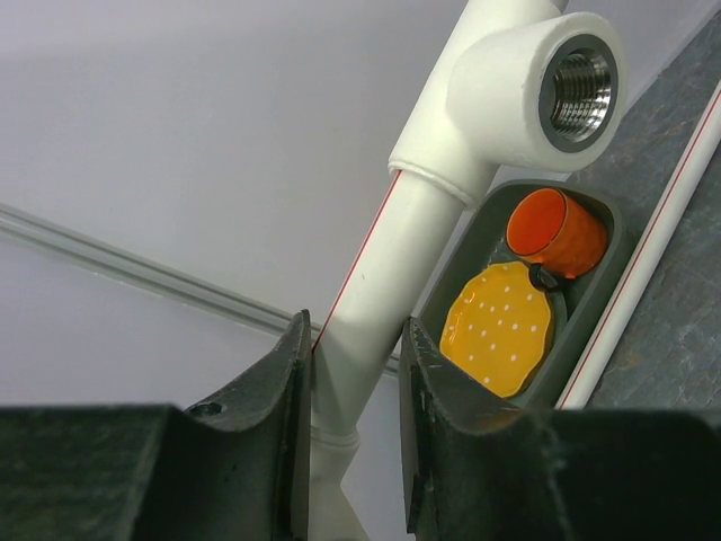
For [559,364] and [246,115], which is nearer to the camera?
[559,364]

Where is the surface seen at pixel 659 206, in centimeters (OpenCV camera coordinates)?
(30.9, -7.0, 46.2)

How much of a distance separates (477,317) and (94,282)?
51.9cm

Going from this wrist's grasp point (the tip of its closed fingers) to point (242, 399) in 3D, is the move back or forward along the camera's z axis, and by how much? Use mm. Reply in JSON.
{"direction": "back", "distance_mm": 68}

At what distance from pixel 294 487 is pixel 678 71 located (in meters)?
0.664

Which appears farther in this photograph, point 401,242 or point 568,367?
point 568,367

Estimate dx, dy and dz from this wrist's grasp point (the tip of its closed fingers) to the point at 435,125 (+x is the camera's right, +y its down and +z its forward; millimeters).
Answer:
(22, -62, -19)

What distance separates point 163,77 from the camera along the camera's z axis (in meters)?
0.500

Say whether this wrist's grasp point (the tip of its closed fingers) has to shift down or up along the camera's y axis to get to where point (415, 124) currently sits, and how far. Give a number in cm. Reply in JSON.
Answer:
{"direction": "up", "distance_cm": 6.4}

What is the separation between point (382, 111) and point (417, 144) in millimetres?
461

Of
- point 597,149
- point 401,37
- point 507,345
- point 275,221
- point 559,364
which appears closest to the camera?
point 597,149

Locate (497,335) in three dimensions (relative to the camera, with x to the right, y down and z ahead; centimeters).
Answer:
(17.1, 8.2, 58.1)

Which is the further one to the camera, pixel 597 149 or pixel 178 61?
pixel 178 61

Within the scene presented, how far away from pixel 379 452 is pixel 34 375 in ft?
1.402

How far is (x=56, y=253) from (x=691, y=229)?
0.739 metres

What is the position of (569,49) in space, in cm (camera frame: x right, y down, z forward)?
(4.9, -5.5, 10.7)

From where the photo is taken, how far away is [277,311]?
2.284 ft

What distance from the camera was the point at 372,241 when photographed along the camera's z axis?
138 millimetres

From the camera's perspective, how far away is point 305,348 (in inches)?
4.57

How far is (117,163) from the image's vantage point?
54.3cm

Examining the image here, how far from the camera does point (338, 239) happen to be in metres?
0.652

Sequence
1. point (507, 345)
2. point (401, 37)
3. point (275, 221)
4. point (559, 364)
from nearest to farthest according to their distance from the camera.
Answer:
point (559, 364)
point (401, 37)
point (507, 345)
point (275, 221)

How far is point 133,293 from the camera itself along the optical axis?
596 mm

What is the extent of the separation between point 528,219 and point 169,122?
449mm

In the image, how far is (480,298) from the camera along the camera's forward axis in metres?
0.634

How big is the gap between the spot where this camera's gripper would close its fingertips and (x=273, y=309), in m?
0.566

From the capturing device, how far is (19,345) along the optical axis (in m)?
0.454
